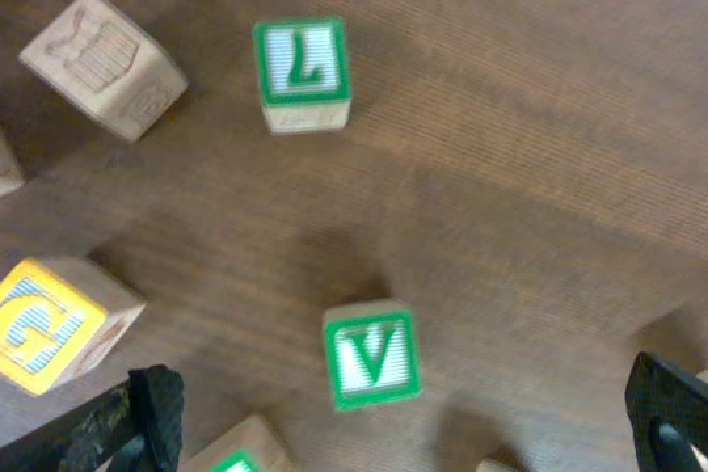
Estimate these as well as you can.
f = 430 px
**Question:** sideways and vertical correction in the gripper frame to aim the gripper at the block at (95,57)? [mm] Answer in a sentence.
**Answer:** To line the gripper up with the block at (95,57) in its own frame, it should move 94 millimeters left and 65 millimeters up.

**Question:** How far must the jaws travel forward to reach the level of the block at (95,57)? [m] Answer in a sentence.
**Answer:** Only counting the approach direction, the block at (95,57) is forward of the fingertip plane by 0.075 meters.

